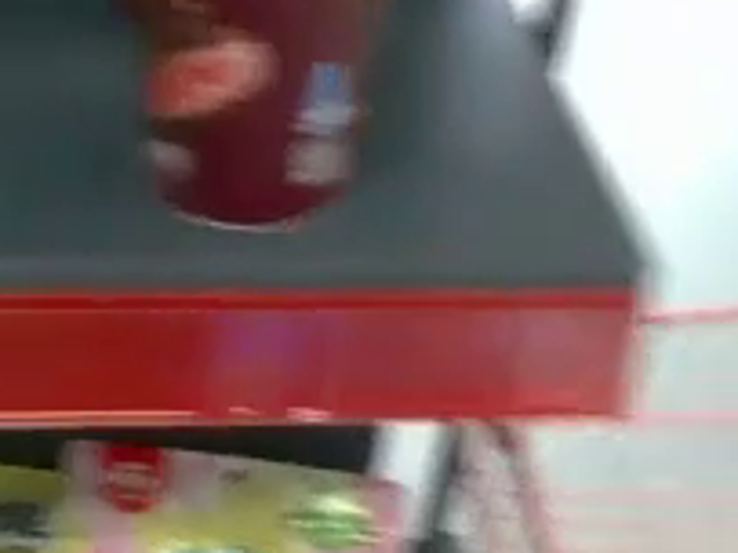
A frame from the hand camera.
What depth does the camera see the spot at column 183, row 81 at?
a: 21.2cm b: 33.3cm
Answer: b: 33.3cm
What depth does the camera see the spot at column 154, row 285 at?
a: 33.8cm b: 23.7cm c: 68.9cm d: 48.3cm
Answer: a: 33.8cm
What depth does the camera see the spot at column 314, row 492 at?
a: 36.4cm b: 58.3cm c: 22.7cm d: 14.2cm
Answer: b: 58.3cm
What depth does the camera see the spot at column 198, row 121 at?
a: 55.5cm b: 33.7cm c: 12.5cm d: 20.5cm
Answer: b: 33.7cm
